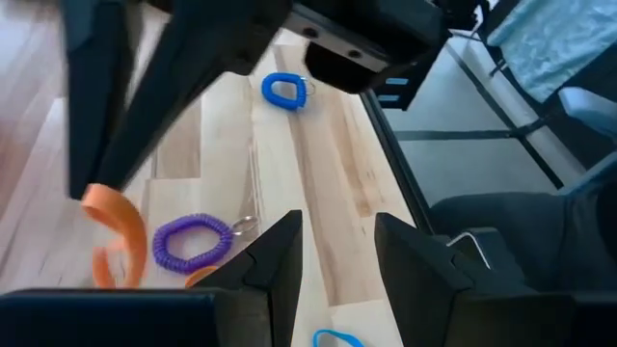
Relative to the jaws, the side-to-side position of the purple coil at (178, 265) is 10.2 centimetres left.
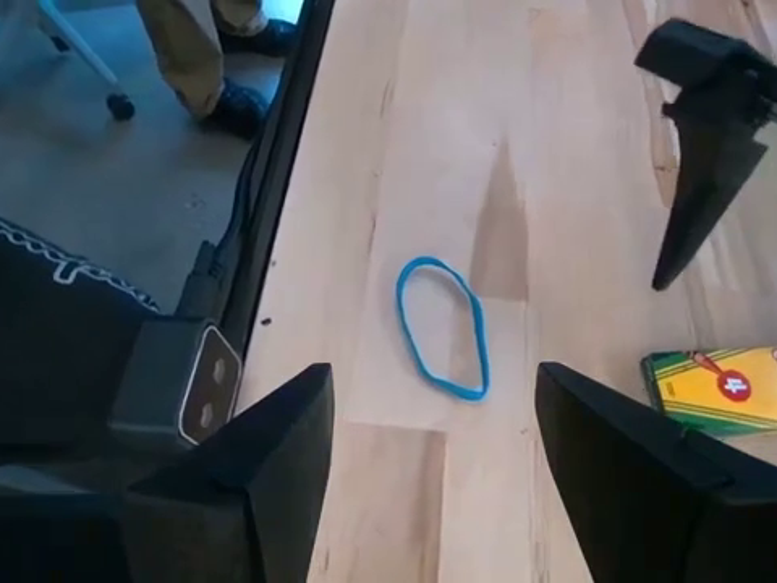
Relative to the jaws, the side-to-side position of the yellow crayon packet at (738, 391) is 14.4 centimetres right.
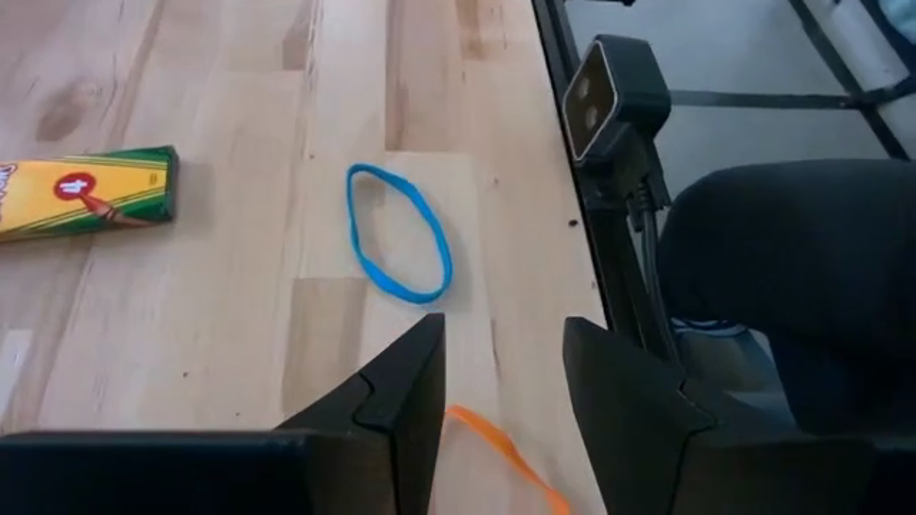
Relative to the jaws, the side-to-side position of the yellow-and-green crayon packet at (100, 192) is 16.1 centimetres left.
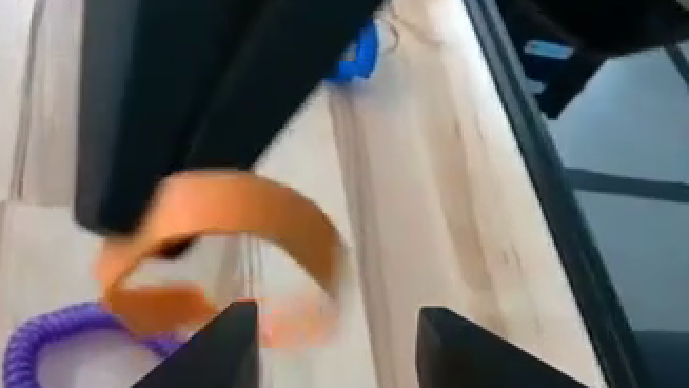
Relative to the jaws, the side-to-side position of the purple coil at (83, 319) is 7.1 centimetres left.
